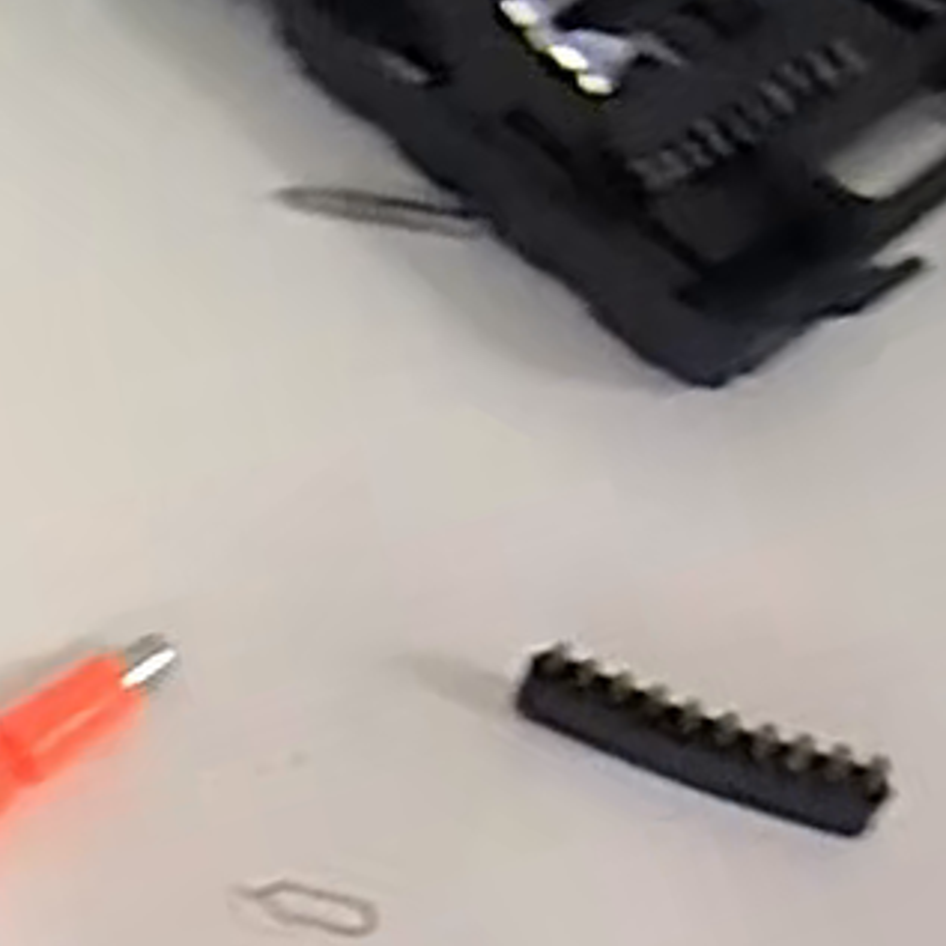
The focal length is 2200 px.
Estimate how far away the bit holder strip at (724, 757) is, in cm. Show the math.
Edge pixels: (517, 683), (884, 809)
Actual size: about 8.1 cm
Size in the image = sqrt((884 - 517)^2 + (809 - 683)^2) = 388 px
Depth = focal length * actual size / size in the image = 2200 * 8.1 / 388 = 45.9 cm
